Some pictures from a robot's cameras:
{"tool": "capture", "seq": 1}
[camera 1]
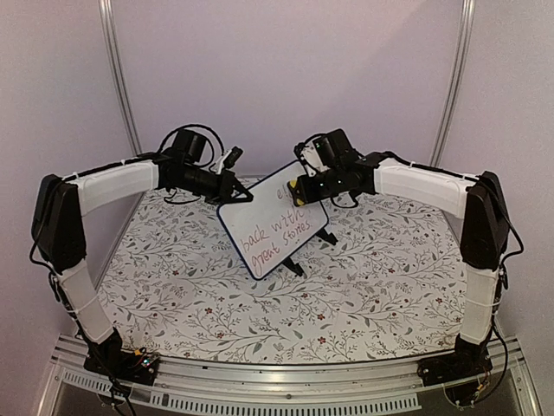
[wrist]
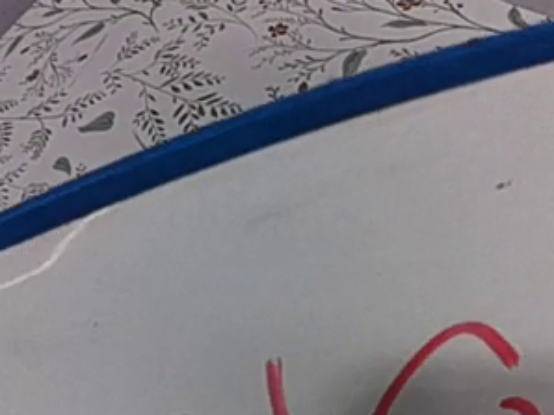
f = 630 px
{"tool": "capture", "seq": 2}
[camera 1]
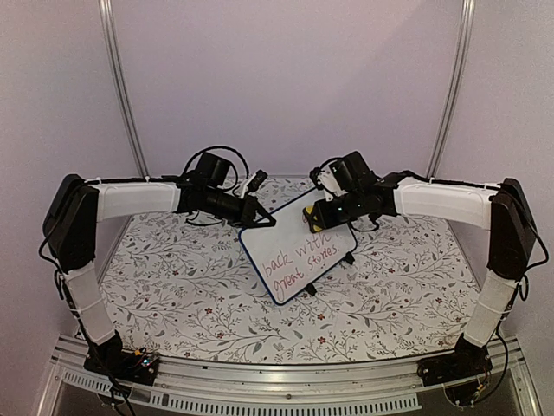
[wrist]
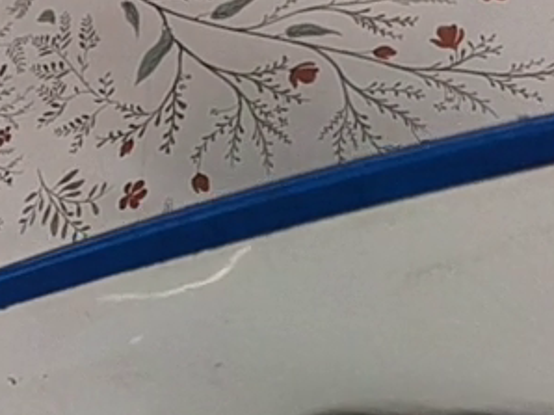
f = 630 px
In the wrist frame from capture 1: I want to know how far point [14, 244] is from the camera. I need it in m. 0.097 metres
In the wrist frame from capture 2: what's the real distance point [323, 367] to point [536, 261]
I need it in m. 0.033 metres
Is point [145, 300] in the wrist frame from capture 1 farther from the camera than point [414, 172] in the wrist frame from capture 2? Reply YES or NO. YES
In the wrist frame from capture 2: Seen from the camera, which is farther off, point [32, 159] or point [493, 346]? point [32, 159]
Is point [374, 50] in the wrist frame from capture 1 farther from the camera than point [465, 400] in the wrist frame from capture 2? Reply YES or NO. YES
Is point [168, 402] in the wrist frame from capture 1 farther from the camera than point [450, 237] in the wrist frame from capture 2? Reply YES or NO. YES
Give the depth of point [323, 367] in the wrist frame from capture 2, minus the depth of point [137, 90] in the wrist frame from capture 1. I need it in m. -0.367 metres
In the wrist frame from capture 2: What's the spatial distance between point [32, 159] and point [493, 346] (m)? 0.337 metres
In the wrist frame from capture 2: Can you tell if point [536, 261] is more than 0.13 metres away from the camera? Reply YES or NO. NO
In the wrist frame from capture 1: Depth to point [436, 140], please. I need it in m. 0.086 metres
